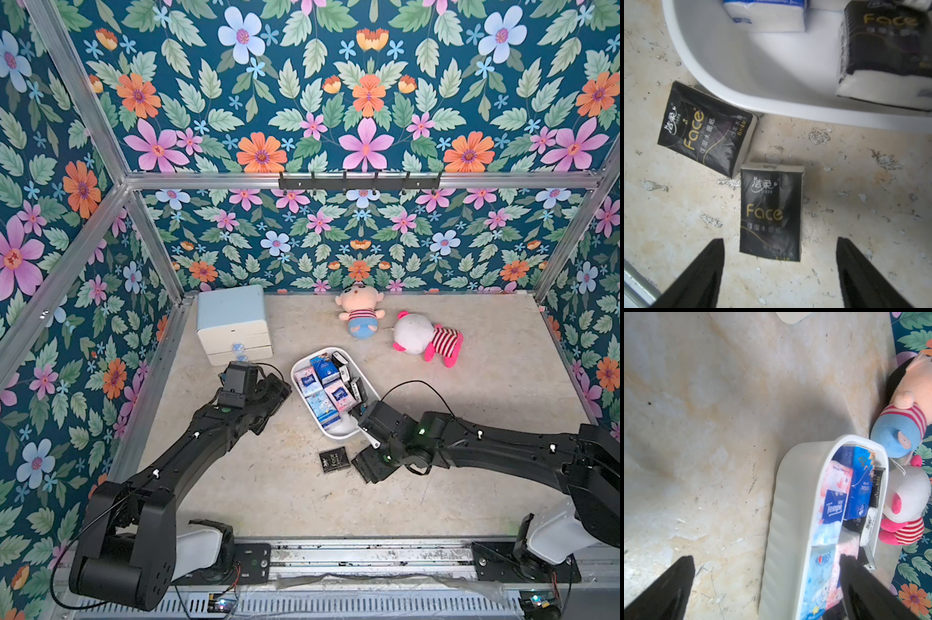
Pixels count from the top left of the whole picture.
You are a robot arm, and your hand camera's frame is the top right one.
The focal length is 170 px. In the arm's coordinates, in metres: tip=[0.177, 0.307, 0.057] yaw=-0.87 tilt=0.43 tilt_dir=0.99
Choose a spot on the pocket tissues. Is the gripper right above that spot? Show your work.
Pocket tissues: pixel (771, 213)
Spot straight below the gripper: (777, 228)
Gap right in the image ~ -0.004 m
Gap up in the image ~ 0.010 m
Image right, in the arm's axes = (cos(yaw), sin(yaw)) = (cos(-0.87), sin(-0.87)) = (0.645, -0.764)
Image up, in the arm's axes = (-sin(yaw), cos(yaw)) = (0.764, 0.645)
Move = gap right * image right + gap up * image up = -0.004 * (0.645, -0.764) + 0.010 * (0.764, 0.645) = (0.005, 0.010) m
Target = tip + move = (0.177, 0.307) + (0.005, 0.010) = (0.182, 0.317) m
Distance to move = sqrt(0.005**2 + 0.010**2) = 0.011 m
Lined up (within 0.02 m)? 0.011 < 0.02, so yes
